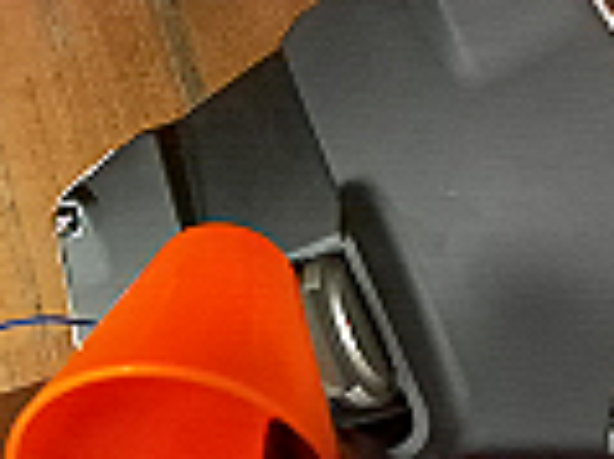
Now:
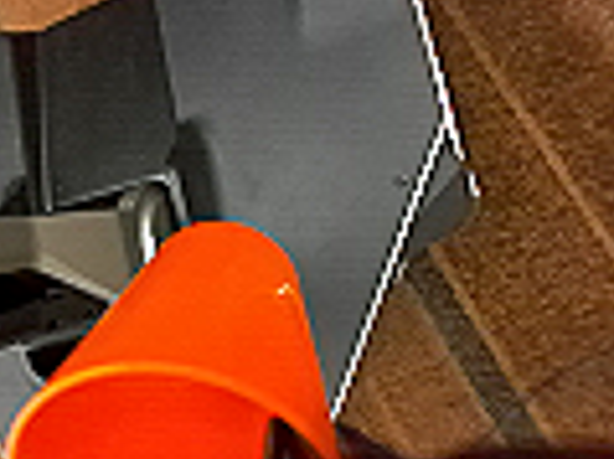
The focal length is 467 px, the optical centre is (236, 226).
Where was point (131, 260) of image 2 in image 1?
hidden
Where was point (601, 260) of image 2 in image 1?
out of view
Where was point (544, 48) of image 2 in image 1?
out of view
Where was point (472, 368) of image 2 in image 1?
out of view
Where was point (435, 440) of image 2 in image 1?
out of view
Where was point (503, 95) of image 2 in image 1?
out of view
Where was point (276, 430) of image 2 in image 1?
on the gripper
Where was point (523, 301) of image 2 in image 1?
out of view
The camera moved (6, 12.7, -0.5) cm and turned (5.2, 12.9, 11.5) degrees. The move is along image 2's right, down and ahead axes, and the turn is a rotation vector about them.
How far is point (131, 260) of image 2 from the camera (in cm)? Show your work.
Match in image 1: hidden, so can't triangulate
Estimated depth ≈ 35.5 cm
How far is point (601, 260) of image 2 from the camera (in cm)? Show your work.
Match in image 1: out of view, so can't triangulate
Estimated depth ≈ 59.1 cm
